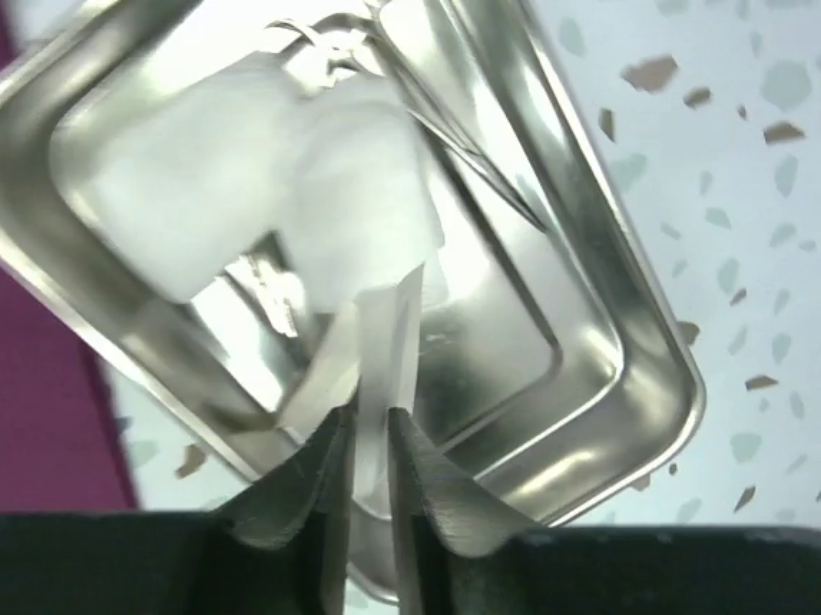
<question>Should the TCP slide left or right to align with the purple cloth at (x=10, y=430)?
(A) right
(B) left</question>
<answer>B</answer>
<question>Is the purple cloth still farther away than 2 cm along the line the tool tip is pointing?
(A) Yes
(B) No</question>
<answer>A</answer>
